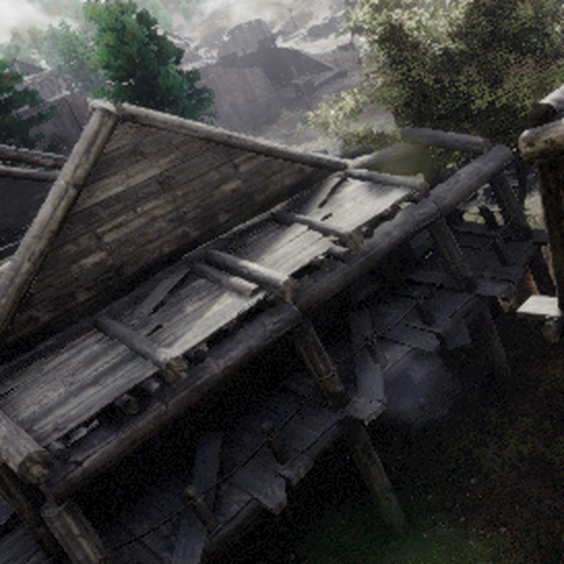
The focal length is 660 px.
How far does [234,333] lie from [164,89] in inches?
829

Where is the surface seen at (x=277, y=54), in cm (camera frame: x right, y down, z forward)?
(-15, -2351, 6856)

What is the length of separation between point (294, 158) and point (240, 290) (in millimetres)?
3915

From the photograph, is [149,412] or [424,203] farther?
[424,203]

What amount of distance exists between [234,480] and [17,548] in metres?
4.05

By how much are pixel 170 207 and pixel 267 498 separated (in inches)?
222

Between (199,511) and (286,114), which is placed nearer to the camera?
(199,511)

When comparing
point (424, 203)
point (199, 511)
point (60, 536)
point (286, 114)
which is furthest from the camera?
point (286, 114)

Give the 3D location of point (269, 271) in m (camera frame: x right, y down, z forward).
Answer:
(-0.15, -0.20, 11.86)

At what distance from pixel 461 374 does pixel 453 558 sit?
493 cm

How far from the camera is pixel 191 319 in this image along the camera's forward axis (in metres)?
11.6

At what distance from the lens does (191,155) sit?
1316 centimetres

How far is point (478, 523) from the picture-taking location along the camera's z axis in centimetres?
1261

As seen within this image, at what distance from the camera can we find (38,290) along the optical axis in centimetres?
1201

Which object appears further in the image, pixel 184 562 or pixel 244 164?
pixel 244 164

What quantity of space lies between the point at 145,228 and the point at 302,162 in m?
3.72

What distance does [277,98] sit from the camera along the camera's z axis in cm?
5922

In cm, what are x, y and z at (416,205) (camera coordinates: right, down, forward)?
(284, -161, 1355)

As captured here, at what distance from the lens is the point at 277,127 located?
56.2 m

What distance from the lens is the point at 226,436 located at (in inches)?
514

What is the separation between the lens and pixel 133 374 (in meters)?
10.7

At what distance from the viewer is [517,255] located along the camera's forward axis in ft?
49.3

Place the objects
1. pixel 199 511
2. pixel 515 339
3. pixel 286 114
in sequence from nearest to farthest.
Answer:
pixel 199 511
pixel 515 339
pixel 286 114
